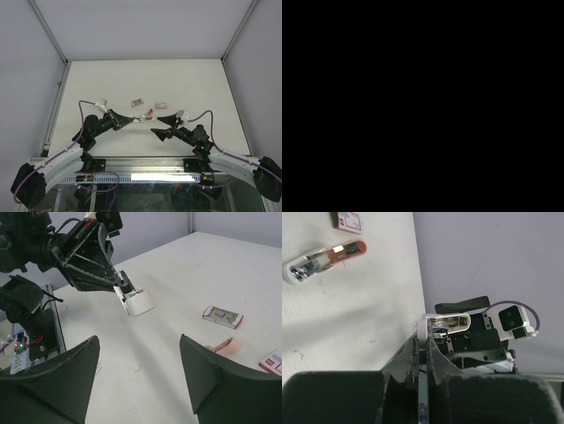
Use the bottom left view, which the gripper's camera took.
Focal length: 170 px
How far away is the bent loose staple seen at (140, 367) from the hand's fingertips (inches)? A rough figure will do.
7 in
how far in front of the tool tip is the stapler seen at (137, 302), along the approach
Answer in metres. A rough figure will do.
0.05 m
